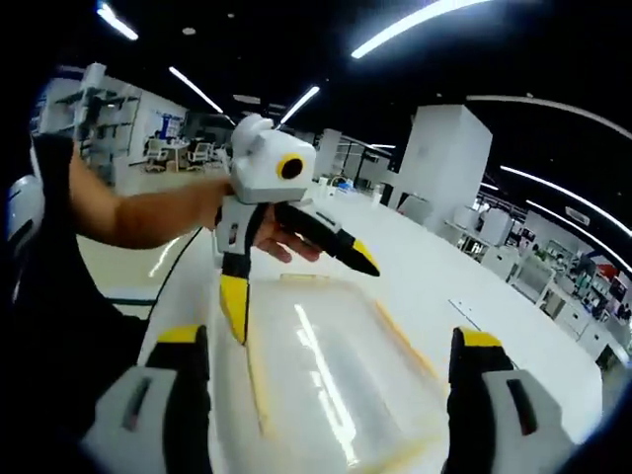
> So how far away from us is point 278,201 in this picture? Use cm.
The depth is 22.2 centimetres.
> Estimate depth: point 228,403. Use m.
The camera is 0.131 metres from point 228,403.
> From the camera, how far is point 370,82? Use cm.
It's about 288.3 centimetres away.
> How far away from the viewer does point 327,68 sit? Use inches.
Around 109.9 inches.
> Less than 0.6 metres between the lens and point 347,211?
No
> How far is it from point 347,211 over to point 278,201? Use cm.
Somewhere around 81.3 centimetres.
